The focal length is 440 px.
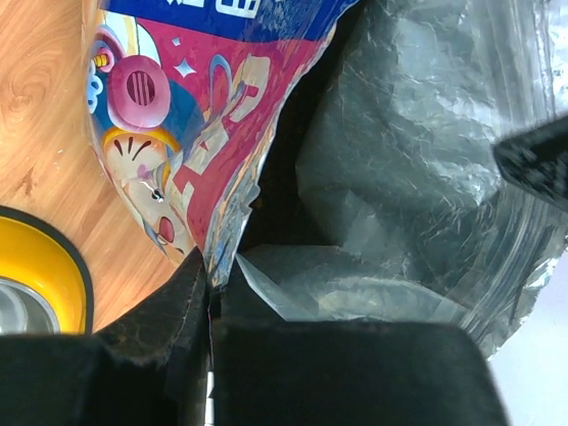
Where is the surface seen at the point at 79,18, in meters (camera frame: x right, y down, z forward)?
(-0.151, -0.144, 0.305)

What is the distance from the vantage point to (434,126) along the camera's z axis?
19.1cm

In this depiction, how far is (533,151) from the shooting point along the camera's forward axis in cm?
13.0

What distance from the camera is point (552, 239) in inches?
6.71

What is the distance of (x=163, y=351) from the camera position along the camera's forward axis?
0.065m

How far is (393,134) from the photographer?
20.6 cm

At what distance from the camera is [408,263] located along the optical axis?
0.217m

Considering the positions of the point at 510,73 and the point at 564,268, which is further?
the point at 564,268

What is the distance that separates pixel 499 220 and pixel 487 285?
2.7cm

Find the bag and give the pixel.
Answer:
[210,119]

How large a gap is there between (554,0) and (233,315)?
13.6cm

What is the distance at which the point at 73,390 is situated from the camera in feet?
0.101

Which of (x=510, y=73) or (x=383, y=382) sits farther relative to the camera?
(x=510, y=73)

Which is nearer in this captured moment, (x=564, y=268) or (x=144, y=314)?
(x=144, y=314)

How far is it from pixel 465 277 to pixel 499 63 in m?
0.086

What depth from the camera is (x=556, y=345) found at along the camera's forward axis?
552 mm

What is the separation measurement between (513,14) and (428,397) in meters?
0.155

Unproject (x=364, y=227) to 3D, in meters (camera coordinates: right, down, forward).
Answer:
(0.040, 0.007, 0.233)
